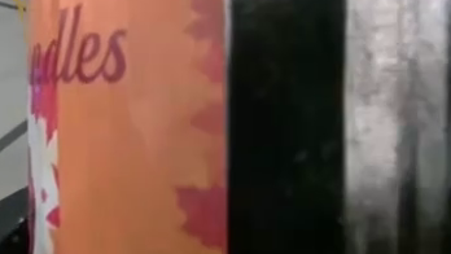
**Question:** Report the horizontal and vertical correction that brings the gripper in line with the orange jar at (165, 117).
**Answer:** Left by 13mm; up by 37mm

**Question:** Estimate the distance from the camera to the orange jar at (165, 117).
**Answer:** 47mm

